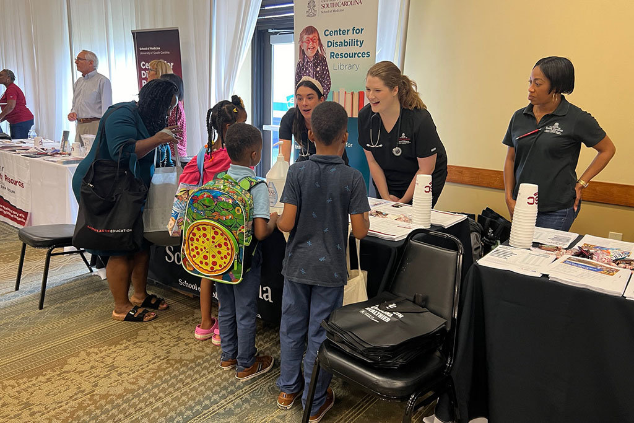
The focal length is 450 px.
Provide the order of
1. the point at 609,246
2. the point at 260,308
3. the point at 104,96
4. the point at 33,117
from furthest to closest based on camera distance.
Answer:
the point at 33,117
the point at 104,96
the point at 260,308
the point at 609,246

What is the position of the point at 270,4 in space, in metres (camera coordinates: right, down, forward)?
(-0.47, -2.12, 4.58)

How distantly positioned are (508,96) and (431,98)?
1.98ft

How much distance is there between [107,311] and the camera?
2.69 metres

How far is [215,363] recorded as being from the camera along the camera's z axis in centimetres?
217

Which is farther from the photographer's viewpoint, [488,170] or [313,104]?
[488,170]

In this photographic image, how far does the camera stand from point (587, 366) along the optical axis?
1.34 m

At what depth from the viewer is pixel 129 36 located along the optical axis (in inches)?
229

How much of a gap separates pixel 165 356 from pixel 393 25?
2.96 m

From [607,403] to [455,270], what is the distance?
1.86 feet

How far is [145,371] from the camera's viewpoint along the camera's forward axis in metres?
2.09

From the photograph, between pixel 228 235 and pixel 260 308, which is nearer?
pixel 228 235

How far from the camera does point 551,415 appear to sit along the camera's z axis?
141 cm

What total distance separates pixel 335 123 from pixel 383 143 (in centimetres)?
85

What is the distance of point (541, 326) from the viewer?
1.40 meters

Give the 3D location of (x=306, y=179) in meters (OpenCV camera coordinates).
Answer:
(-0.04, -0.11, 1.60)

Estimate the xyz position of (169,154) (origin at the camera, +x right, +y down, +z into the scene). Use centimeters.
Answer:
(-88, -34, 268)

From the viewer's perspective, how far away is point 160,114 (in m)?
2.49

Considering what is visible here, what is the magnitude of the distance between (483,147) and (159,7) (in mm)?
4205

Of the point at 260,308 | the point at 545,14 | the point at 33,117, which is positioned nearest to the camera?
the point at 260,308

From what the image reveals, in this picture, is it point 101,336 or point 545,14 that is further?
point 545,14

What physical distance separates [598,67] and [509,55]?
56 cm

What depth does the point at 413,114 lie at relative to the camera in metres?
2.32
